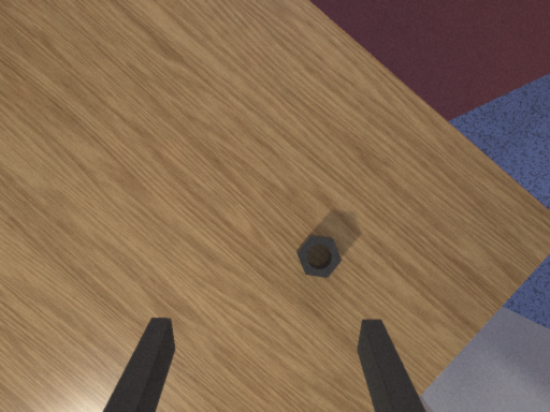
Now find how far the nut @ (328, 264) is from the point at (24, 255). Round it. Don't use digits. Eleven inches.
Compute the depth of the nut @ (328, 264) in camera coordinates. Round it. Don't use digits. Eleven inches.
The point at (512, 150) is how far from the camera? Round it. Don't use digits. Forty-six inches.
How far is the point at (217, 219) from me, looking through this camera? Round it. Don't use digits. Eleven inches.
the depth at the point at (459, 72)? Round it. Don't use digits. Thirty-one inches.
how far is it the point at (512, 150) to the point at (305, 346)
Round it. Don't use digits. Forty-eight inches.
